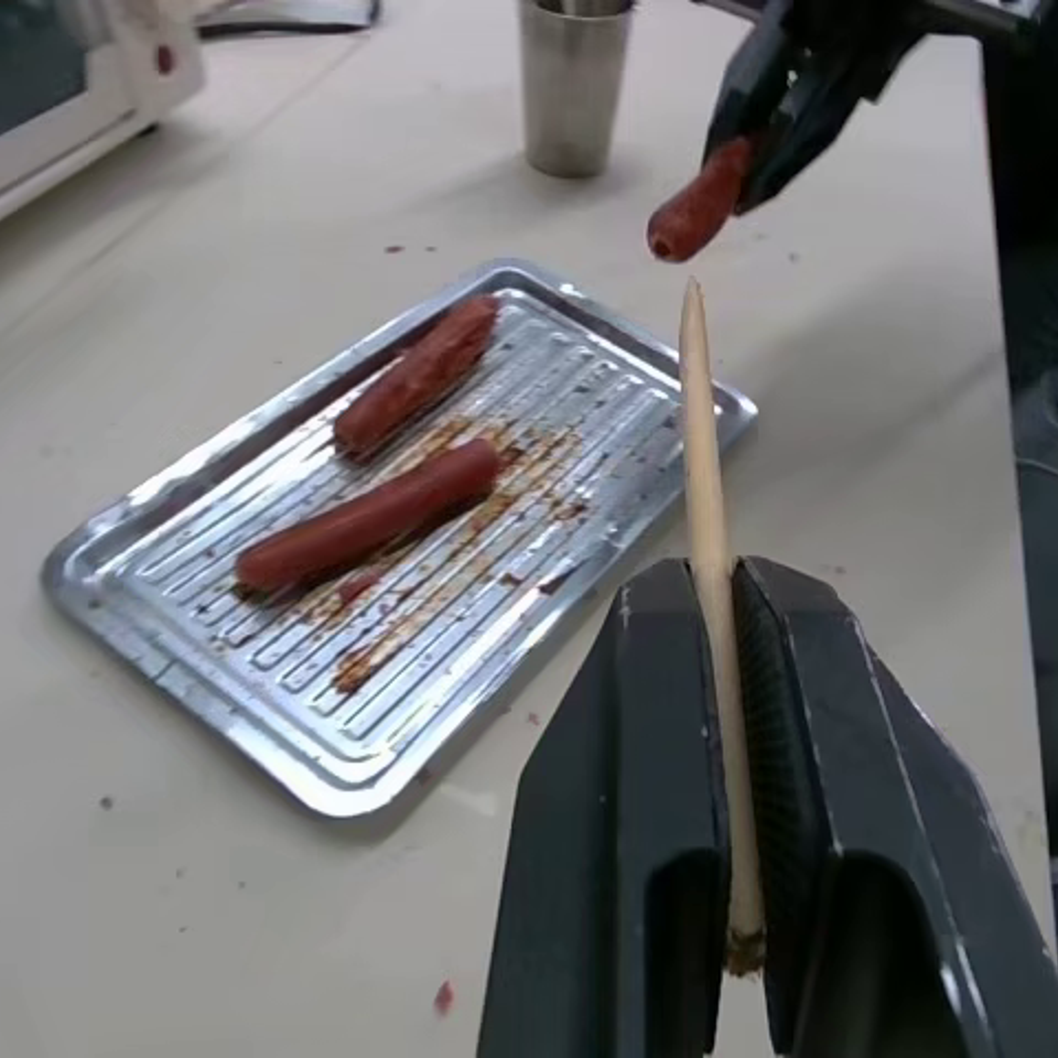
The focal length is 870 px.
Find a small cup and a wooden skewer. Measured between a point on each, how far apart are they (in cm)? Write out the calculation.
Small cup: at (571, 38), depth ≈ 41.2 cm
Wooden skewer: at (708, 538), depth ≈ 10.6 cm
Gap across the image ≈ 24.3 cm
Depth gap = 41.2 - 10.6 = 30.6 cm
Straight-line distance = √(gap across the image² + depth gap²) = √(24.3² + 30.6²) = 39.1 cm
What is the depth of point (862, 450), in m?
0.34
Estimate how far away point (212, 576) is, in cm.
26.8
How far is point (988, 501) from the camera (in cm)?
33.4
